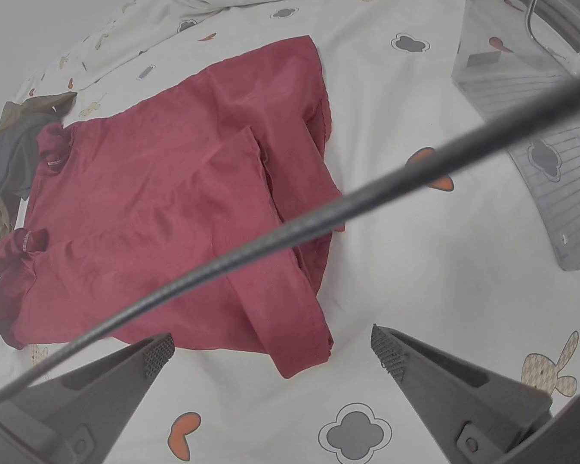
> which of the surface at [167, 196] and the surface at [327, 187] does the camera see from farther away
The surface at [167, 196]
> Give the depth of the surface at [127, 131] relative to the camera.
0.254 m
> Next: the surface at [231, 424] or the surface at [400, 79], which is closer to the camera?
The surface at [231, 424]
